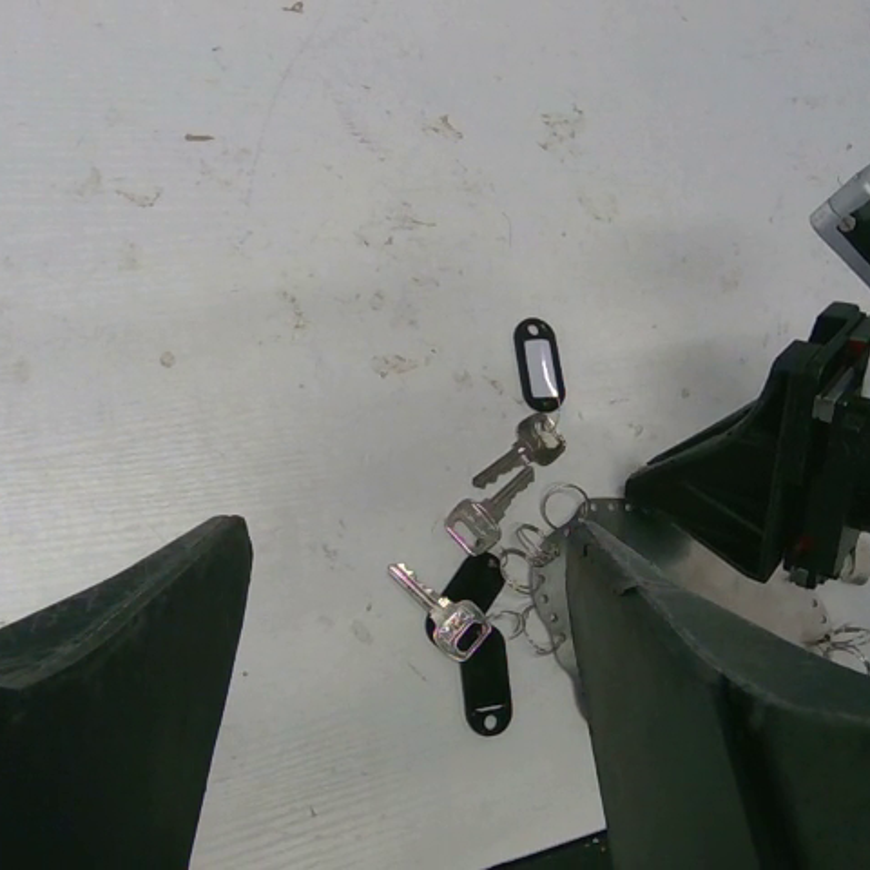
- What's the sideways correction so the jaws line up with the silver key located at (x=461, y=633)? No need to be exact.
- right: 17 millimeters
- After going 100 millimeters forward, am I still short of the silver key located at (x=461, y=633)?
1: No 2: Yes
- 1
- Left/right offset of the tiny metal key located at (x=541, y=444) with respect to the end effector?
1: left: 56 millimeters 2: right: 56 millimeters
- 2
